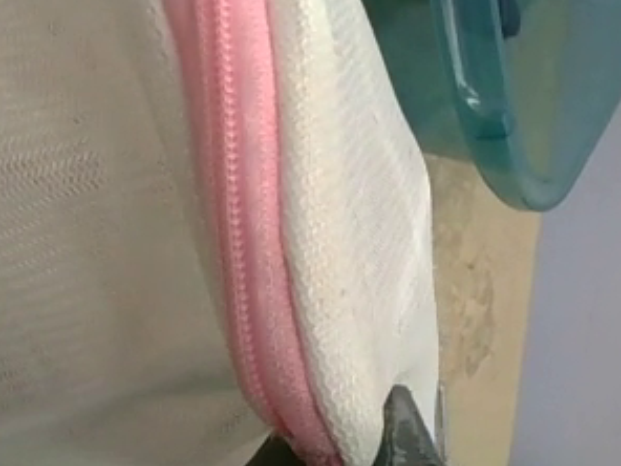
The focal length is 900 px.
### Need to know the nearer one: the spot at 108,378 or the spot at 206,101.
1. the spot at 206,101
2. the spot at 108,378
1

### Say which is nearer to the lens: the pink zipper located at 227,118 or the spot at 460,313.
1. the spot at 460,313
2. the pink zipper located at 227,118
2

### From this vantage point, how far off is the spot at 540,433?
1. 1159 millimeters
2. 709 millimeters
2

